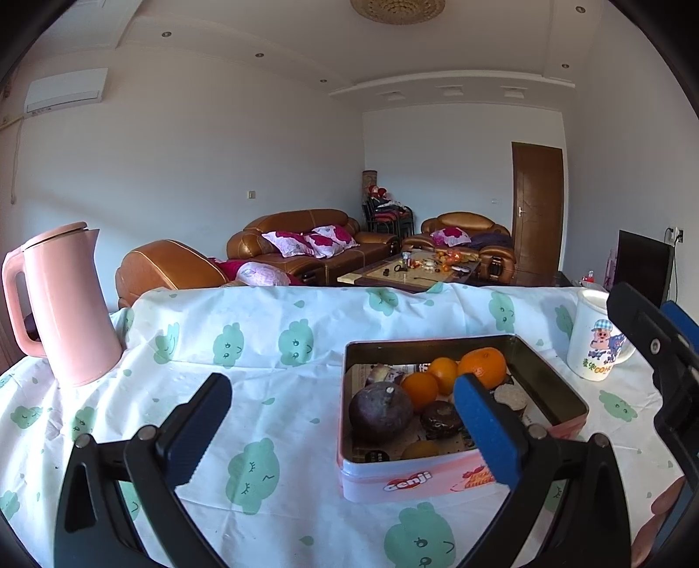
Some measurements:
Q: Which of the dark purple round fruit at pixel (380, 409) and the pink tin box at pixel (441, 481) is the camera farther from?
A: The dark purple round fruit.
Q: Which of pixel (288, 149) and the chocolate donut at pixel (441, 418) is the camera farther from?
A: Pixel (288, 149).
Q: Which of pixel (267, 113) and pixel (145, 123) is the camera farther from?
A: Pixel (267, 113).
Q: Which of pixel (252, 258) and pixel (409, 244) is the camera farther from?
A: Pixel (409, 244).
